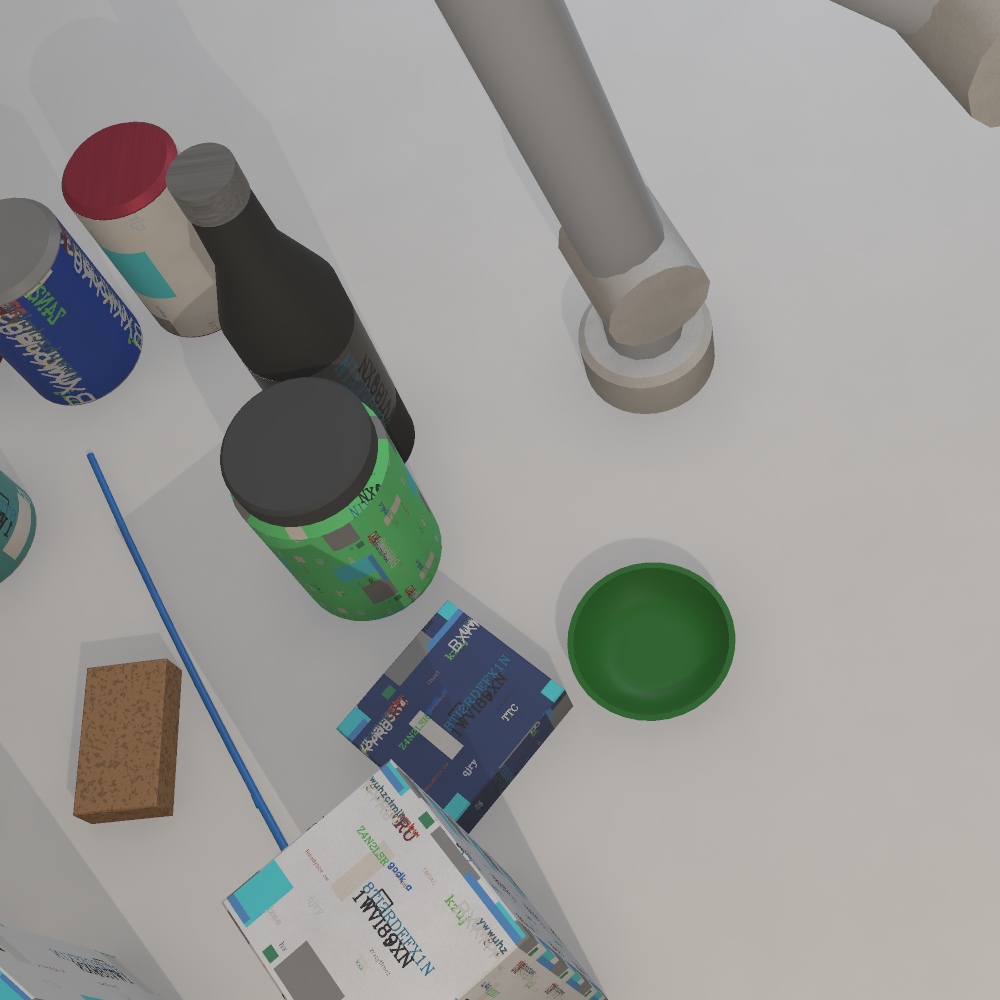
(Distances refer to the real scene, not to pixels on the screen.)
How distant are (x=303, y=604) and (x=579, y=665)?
15.9 centimetres

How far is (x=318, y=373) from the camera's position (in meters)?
0.620

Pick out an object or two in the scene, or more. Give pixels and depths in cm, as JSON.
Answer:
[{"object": "can", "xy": [144, 224], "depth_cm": 69.5}, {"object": "box", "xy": [457, 714], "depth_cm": 62.3}]

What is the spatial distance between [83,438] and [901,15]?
1.787 feet

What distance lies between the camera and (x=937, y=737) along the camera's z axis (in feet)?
1.976

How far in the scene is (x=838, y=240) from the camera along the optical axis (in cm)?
73.1

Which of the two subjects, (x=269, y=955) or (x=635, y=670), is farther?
(x=635, y=670)

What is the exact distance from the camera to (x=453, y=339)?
29.66 inches

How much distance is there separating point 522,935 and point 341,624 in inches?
12.02

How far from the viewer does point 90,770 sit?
0.656m

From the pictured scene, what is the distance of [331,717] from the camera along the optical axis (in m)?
0.666

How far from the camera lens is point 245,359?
61.5 cm

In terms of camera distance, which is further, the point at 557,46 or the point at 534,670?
the point at 534,670

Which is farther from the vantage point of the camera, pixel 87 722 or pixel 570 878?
pixel 87 722

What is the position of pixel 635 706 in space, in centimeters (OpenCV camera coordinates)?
(6.5, 9.9, 62.6)

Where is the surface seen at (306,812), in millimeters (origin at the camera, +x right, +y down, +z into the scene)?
(-96, 154, 646)

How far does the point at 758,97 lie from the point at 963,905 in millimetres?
475

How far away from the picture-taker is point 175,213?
0.703m
